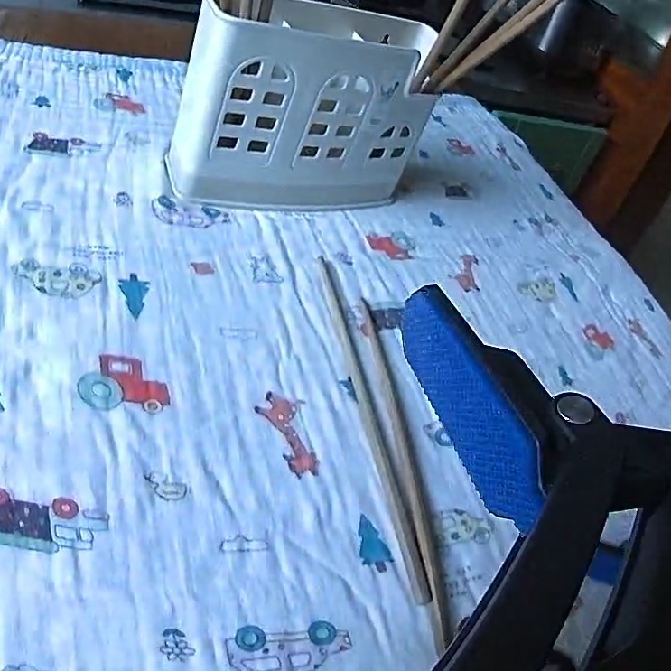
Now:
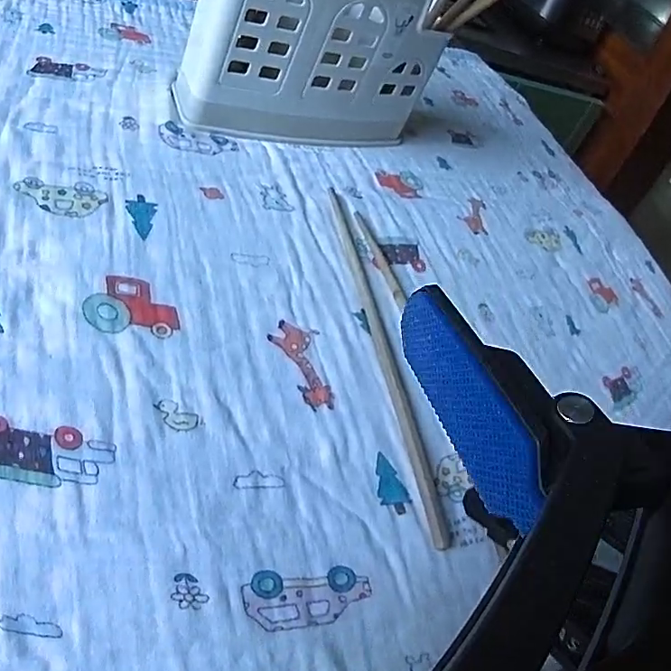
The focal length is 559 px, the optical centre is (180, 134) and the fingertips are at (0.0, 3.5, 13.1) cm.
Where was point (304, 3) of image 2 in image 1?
[289, 78]
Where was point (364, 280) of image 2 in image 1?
[351, 348]
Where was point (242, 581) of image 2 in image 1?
[226, 635]
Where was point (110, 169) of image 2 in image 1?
[104, 248]
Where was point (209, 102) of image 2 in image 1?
[200, 176]
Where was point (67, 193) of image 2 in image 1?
[62, 274]
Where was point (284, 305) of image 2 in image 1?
[272, 377]
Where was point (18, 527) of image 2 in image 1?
[19, 587]
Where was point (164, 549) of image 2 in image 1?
[154, 607]
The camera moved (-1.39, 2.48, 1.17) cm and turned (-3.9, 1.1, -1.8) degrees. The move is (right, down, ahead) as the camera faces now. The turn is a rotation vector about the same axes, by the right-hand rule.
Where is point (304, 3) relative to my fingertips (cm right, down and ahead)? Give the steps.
Same point in image 1: (289, 78)
Lens distortion: too large to triangulate
Estimated depth ≈ 34.0 cm
Right of the camera ≈ 7.9 cm
Down from the camera ≈ -8.3 cm
Offset = (right, down, depth) - fingertips = (7.9, -8.3, 34.0) - (0.0, 3.5, 13.1) = (7.9, -11.8, 20.9) cm
Would the fingertips close on that exact spot? no
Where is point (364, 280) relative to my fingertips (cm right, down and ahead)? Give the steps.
Same point in image 1: (351, 348)
Lens distortion: too large to triangulate
Estimated depth ≈ 30.0 cm
Right of the camera ≈ 10.5 cm
Down from the camera ≈ 8.4 cm
Offset = (right, down, depth) - fingertips = (10.5, 8.4, 30.0) - (0.0, 3.5, 13.1) = (10.5, 4.9, 16.9) cm
Would the fingertips close on that exact spot? no
